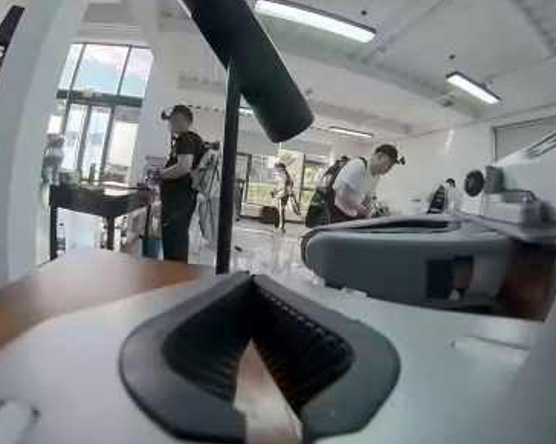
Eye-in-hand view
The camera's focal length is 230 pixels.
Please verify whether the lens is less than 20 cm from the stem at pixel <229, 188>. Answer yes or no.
yes
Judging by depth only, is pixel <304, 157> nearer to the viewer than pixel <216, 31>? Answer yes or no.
no
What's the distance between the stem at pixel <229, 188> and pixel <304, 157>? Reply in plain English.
The straight-line distance between the stem at pixel <229, 188> and pixel <304, 157> is 524.7 cm.
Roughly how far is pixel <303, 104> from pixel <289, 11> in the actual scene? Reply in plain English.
The vector from pixel <303, 104> to pixel <289, 11> has a length of 204.2 cm.
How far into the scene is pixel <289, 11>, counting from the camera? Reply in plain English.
The estimated depth of pixel <289, 11> from the camera is 140.8 cm.
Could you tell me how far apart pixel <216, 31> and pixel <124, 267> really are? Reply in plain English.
As the crow flies, pixel <216, 31> to pixel <124, 267> is 76.2 cm.
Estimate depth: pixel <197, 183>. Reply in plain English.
From the lens, pixel <197, 183> is about 154.2 cm away.
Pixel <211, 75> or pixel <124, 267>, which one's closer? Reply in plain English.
Weighing pixel <124, 267> against pixel <211, 75> for camera distance, the nearer is pixel <124, 267>.
